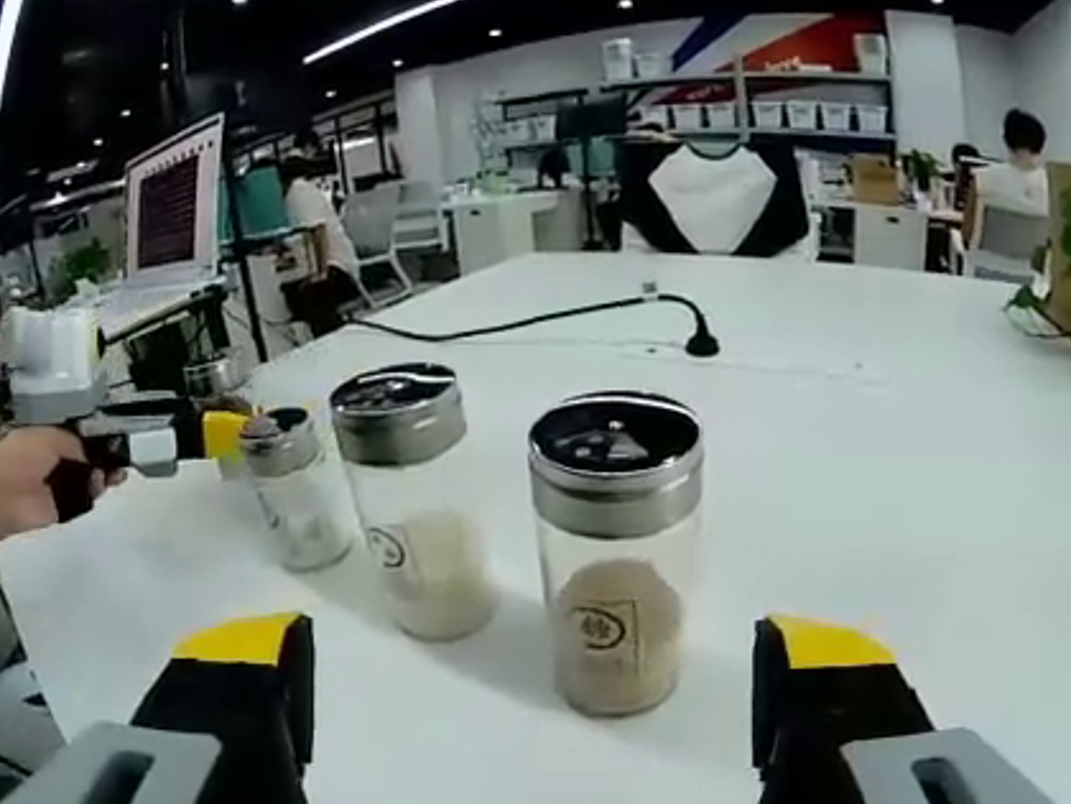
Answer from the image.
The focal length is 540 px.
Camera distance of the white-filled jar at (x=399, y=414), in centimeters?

19.1 cm

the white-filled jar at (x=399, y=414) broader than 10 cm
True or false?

false

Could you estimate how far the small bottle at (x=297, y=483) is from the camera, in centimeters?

26.1 cm

